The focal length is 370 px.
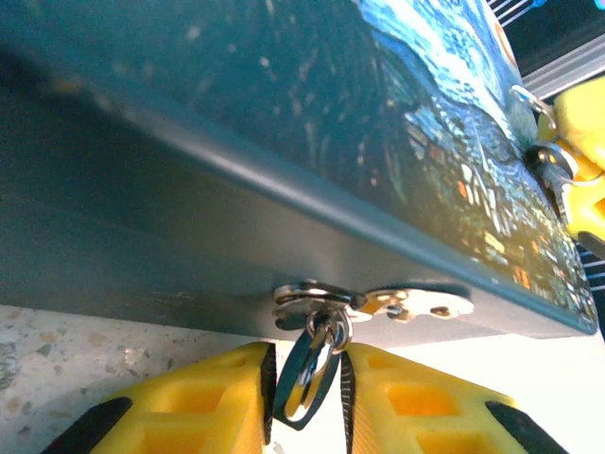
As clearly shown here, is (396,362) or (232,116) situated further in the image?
(396,362)

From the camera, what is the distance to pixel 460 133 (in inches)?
2.59

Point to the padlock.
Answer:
[305, 378]

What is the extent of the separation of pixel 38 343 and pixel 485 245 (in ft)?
0.285

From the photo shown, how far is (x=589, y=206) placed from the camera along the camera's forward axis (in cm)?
10.3

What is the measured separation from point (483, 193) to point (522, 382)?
24.2cm

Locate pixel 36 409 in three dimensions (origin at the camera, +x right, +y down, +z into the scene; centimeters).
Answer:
(-5.2, 3.5, 7.1)

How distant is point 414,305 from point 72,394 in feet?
0.233

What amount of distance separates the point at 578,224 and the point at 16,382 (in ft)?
0.478

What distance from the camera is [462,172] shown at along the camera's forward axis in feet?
0.200

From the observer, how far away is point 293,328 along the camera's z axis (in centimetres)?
8.4

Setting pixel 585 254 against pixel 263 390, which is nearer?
pixel 263 390

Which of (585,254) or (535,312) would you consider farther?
(585,254)

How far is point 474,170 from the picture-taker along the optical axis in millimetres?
65

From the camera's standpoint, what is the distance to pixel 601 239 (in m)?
0.109

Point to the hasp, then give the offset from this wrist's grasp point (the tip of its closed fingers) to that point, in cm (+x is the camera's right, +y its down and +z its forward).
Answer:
[378, 303], offset (1.1, -2.1, -3.1)

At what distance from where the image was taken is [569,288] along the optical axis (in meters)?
0.088

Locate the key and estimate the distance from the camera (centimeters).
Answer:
(545,162), 10.0 centimeters

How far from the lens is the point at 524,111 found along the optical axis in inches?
4.53

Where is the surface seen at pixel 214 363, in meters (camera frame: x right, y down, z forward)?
(-0.018, 0.028, 0.076)
